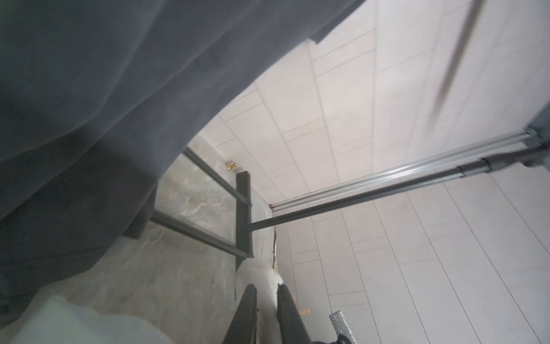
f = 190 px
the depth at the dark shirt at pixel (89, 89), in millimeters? Approximately 104 mm.
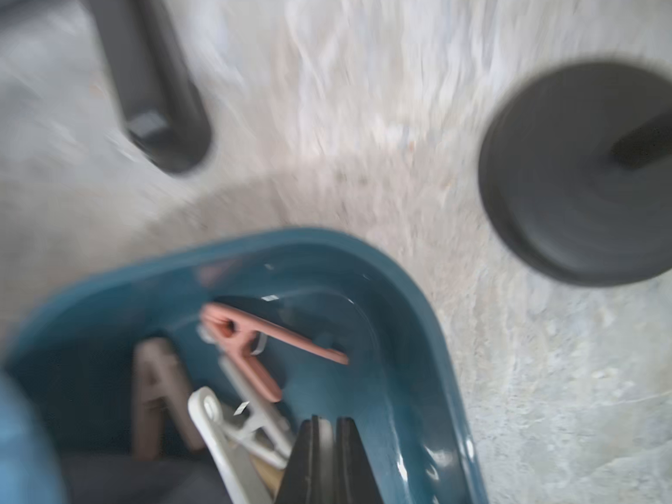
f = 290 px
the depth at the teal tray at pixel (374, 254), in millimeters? Approximately 98 mm.
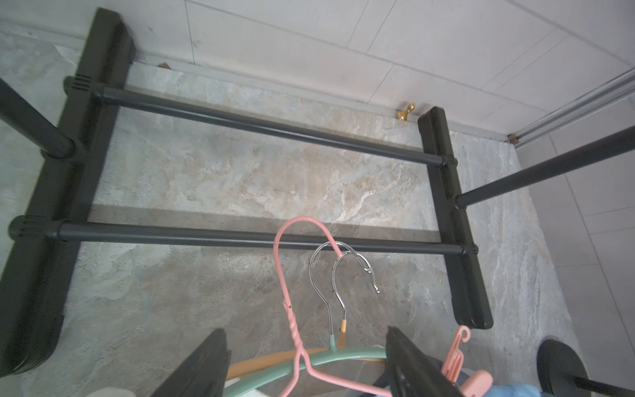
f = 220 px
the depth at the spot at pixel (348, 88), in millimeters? Approximately 417 mm.
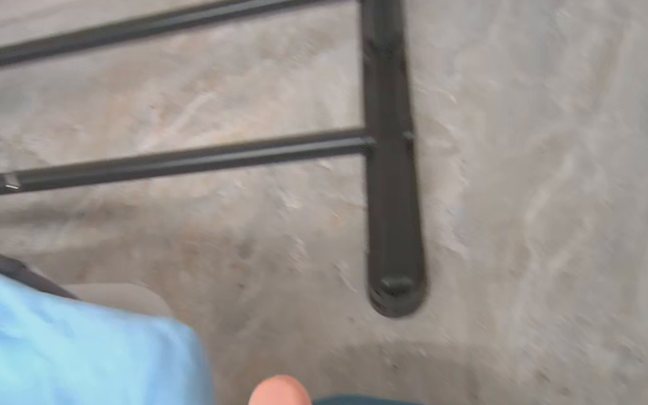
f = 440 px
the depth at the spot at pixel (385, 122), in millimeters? Approximately 333 mm.
